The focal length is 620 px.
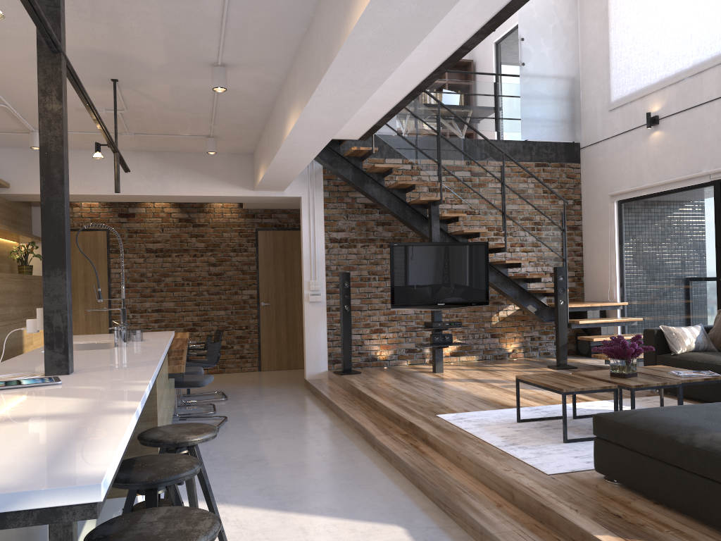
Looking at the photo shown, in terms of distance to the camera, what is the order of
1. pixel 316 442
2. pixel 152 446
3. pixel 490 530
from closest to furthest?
pixel 152 446
pixel 490 530
pixel 316 442

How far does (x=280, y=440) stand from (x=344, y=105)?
2.74m

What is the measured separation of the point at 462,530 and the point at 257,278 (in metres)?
6.57

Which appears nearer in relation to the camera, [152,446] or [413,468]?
[152,446]

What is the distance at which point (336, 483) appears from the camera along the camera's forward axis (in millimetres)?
3982

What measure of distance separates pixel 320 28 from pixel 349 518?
107 inches

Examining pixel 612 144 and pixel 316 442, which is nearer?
pixel 316 442

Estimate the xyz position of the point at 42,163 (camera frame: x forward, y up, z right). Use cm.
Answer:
(271, 50, -138)

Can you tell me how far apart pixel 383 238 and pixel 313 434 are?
3.30m

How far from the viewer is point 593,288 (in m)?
8.50

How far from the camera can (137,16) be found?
3.65 metres

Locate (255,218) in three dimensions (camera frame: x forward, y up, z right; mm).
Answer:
(9302, 925, -1558)

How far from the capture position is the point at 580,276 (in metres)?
8.69

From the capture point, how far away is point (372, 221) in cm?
793

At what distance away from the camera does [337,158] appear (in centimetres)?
735

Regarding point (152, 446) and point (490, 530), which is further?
point (490, 530)

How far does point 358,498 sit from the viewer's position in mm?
3699

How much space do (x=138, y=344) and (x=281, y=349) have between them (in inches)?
209

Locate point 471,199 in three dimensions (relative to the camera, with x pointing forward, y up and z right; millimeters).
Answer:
(7234, 931, 1285)

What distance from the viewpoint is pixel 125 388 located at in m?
2.31

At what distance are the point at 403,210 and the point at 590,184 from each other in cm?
282

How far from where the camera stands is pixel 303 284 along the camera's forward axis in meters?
7.76

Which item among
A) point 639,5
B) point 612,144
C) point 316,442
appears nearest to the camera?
point 316,442
